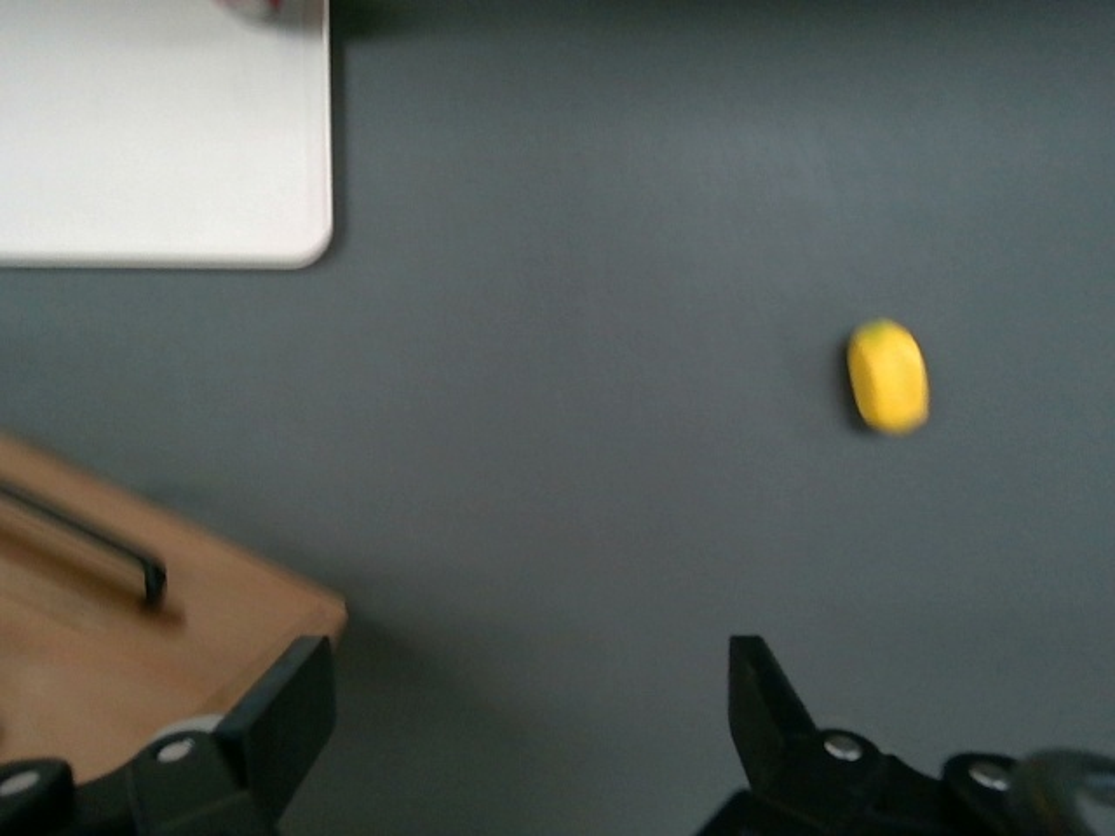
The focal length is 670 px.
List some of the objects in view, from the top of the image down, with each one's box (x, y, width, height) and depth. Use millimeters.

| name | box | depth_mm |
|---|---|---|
| white tray | [0, 0, 333, 268] | 525 |
| yellow oval object | [847, 319, 82, 116] | 485 |

